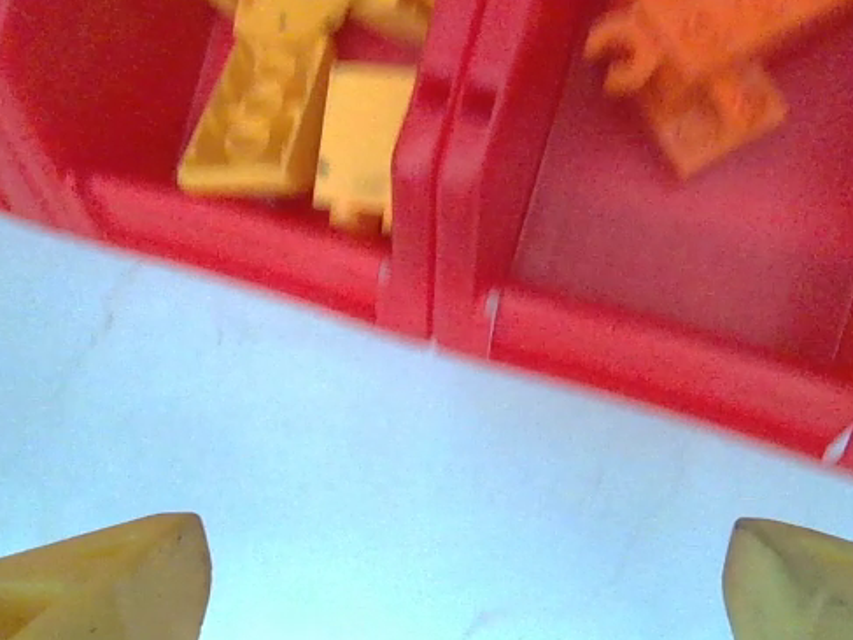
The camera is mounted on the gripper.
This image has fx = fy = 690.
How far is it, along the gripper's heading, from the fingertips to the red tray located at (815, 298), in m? approximately 0.109 metres
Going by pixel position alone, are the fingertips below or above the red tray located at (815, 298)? below
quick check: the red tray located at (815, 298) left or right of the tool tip right
